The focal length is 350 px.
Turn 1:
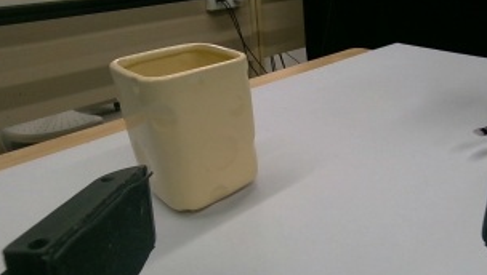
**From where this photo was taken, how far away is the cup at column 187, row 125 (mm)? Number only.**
240

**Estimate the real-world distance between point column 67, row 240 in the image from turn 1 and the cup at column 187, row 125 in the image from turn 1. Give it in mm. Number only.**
180

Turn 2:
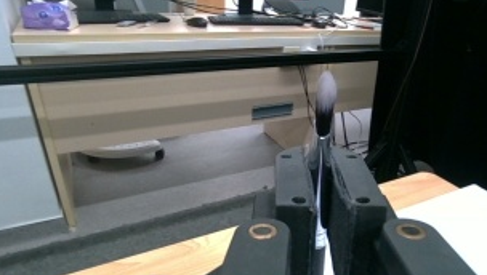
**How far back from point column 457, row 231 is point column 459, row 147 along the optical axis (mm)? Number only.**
943

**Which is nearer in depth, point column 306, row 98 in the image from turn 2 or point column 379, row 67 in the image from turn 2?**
point column 379, row 67 in the image from turn 2

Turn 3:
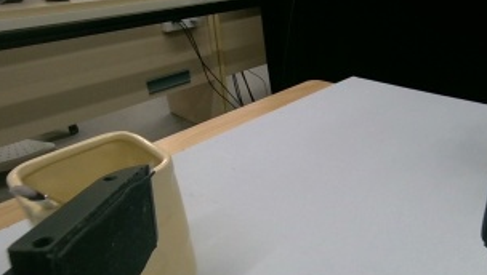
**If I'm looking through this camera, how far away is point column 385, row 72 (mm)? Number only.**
1388

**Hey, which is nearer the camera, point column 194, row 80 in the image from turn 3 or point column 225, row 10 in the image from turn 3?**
point column 225, row 10 in the image from turn 3

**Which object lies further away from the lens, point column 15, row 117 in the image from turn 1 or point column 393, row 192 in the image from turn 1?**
point column 15, row 117 in the image from turn 1

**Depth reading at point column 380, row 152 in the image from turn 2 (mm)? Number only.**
1601

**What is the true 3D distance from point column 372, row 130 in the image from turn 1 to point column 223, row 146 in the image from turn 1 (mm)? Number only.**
188

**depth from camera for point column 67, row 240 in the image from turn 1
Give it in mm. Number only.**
62

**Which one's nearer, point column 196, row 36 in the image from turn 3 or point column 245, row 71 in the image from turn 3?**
point column 196, row 36 in the image from turn 3

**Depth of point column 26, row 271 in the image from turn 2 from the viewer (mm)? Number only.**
1255

